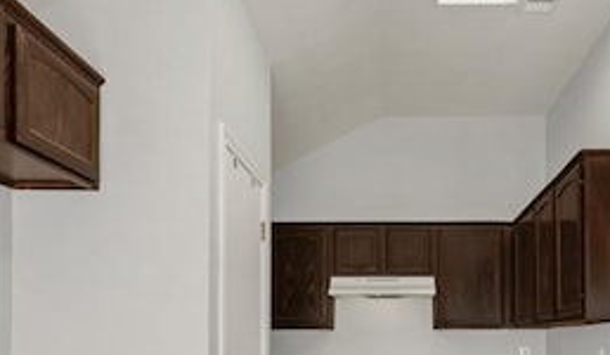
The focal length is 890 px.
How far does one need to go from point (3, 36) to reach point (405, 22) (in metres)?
2.76

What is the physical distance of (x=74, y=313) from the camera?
11.1 ft

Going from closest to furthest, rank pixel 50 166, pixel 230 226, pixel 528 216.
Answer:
pixel 50 166
pixel 230 226
pixel 528 216

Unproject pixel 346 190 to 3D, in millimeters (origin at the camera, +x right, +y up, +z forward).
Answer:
(350, -109, 7355)

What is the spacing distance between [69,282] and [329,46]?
233 centimetres

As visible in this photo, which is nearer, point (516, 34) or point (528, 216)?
point (516, 34)

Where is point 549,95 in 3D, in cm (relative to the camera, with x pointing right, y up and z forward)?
(184, 62, 657)

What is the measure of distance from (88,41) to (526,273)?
3.91m

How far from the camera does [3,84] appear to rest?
8.77 ft

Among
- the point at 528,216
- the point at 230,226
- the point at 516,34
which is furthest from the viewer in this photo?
the point at 528,216

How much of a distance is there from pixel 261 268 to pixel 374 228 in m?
2.27

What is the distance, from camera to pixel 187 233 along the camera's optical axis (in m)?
3.34

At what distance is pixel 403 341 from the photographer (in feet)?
23.3

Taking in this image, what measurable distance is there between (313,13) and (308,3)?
0.48 ft

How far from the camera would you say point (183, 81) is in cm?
342

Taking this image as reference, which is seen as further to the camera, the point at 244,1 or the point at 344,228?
the point at 344,228

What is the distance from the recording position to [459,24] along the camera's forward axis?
501cm

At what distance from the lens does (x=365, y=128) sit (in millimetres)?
7421

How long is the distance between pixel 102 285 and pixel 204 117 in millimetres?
718

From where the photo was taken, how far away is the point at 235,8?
4038 millimetres

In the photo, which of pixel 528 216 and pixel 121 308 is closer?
pixel 121 308

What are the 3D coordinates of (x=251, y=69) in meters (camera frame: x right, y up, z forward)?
(-0.25, 0.53, 4.50)

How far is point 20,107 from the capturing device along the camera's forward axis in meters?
2.71
